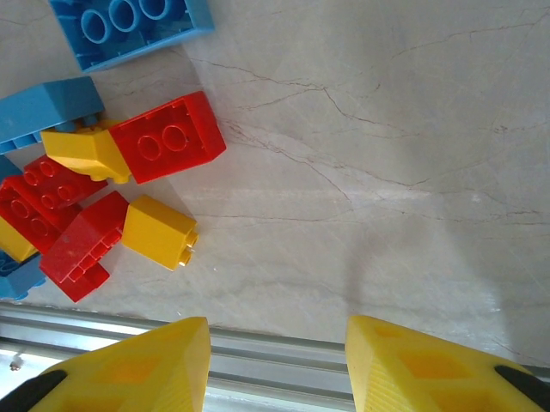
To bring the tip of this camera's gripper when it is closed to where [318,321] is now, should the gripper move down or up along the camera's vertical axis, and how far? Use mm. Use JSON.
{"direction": "down", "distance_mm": 39}

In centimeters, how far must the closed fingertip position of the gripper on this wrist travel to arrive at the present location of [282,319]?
13.9

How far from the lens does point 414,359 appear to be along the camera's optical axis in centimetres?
6.9

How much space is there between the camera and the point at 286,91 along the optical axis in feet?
0.523

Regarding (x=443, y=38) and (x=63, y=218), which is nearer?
(x=443, y=38)

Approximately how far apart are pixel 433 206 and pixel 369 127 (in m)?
0.051

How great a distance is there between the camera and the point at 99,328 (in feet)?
0.936

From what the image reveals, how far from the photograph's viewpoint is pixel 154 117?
0.524ft

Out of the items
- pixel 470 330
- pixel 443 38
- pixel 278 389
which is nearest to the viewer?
pixel 443 38

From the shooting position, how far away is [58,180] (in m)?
0.195

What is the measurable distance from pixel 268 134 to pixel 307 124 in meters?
0.020

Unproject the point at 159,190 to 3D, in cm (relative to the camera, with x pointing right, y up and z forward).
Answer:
(-6.8, 1.0, 20.4)

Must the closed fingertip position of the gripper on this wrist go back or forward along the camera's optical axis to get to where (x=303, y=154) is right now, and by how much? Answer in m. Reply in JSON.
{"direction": "forward", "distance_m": 0.078}

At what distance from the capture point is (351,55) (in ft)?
0.477

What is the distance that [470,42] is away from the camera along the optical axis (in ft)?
0.435

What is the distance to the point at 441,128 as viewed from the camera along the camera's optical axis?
14.9 centimetres

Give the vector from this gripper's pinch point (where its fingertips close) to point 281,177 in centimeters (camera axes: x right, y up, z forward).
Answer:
(0.4, 5.1, 8.7)

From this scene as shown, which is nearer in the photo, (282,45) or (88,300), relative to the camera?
(282,45)

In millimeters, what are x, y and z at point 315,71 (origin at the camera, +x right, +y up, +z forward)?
(20, 61, 152)

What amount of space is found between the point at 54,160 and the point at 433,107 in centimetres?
19.7

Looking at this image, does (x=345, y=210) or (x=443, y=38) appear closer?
(x=443, y=38)

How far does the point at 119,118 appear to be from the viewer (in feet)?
0.621

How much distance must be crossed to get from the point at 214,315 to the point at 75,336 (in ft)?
0.504

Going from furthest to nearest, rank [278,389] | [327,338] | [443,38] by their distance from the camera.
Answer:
[278,389]
[327,338]
[443,38]

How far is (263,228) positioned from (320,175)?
0.157 feet

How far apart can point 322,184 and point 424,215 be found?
53mm

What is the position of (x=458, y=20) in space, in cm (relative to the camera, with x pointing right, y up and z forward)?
(7.3, 7.3, 13.0)
